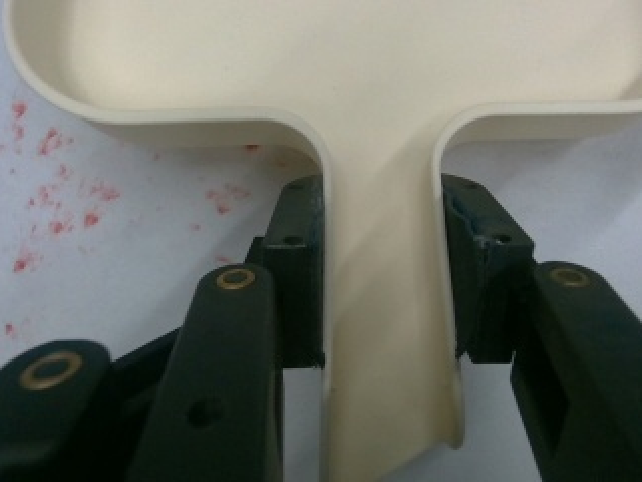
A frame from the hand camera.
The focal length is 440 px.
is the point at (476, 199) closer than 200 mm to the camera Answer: yes
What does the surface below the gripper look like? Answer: It is a flat, whitish surface with small red specks scattered on the left.
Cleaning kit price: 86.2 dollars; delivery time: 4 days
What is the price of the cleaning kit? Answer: 86.2 dollars
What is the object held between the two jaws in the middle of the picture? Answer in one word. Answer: Dustpan
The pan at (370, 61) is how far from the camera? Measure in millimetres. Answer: About 114 mm from the camera.
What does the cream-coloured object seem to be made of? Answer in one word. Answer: Plastic
